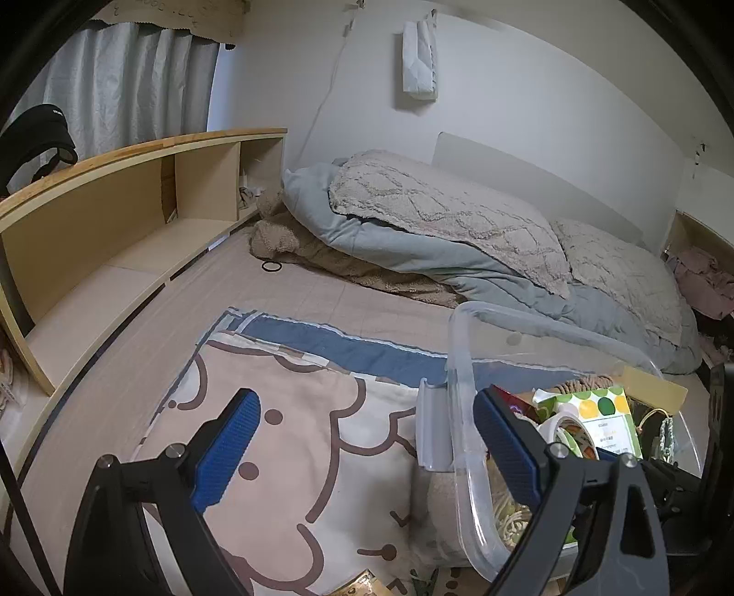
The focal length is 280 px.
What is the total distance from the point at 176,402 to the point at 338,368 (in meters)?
0.240

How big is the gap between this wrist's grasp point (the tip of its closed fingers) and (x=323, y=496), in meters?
0.234

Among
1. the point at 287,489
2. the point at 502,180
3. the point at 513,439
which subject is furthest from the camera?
the point at 502,180

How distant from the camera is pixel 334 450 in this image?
0.326 meters

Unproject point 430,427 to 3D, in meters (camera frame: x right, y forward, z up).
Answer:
(0.049, 0.192, -0.083)

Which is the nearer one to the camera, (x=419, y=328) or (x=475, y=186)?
(x=419, y=328)

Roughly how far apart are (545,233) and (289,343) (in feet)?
2.309

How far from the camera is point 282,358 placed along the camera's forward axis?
39.6 centimetres

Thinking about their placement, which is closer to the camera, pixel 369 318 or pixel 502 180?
pixel 369 318

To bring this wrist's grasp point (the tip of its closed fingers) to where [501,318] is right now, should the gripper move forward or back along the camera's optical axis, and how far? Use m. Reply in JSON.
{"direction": "forward", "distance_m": 0.148}

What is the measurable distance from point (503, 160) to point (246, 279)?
96.4cm

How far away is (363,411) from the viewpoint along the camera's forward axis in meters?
0.375

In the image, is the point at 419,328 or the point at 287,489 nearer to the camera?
the point at 287,489

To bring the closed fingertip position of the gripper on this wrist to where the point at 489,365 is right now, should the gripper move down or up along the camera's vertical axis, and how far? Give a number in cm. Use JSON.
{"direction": "down", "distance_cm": 2.5}

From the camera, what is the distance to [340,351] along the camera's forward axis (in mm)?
452

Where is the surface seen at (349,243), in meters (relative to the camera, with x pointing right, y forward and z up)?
(-0.032, 0.597, 0.154)

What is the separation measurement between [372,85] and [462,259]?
2.379 feet

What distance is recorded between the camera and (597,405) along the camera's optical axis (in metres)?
0.210

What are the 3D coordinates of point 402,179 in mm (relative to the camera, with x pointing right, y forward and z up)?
(95, 650, 340)

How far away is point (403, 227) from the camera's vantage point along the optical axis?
0.619 metres

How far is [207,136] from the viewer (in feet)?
1.541

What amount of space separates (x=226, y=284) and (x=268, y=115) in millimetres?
759

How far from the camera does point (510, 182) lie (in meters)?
0.887

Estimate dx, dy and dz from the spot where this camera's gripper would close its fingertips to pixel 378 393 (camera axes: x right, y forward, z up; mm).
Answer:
(21, 268, -80)

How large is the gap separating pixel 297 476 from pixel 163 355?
28.2 centimetres

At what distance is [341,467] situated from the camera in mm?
311

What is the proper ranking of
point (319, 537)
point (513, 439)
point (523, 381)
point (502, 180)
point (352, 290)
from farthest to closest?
1. point (502, 180)
2. point (352, 290)
3. point (523, 381)
4. point (319, 537)
5. point (513, 439)
